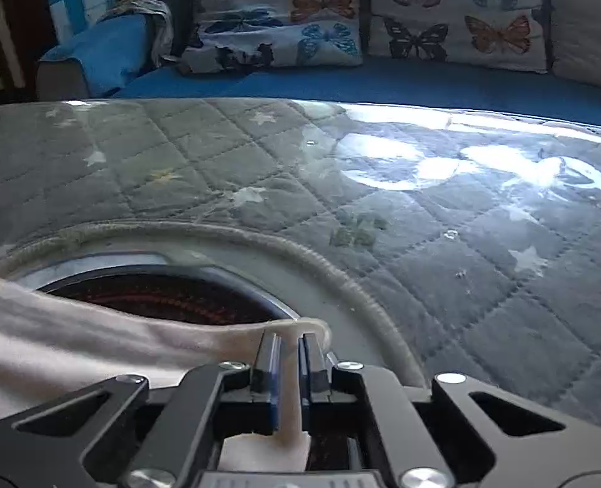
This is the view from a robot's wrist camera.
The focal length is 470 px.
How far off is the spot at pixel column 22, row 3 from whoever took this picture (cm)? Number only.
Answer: 205.2
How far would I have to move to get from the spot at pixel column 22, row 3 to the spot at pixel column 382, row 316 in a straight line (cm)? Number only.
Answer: 281.6
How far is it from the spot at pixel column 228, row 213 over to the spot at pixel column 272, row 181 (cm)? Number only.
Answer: 4.1
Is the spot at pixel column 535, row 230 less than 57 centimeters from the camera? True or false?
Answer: True
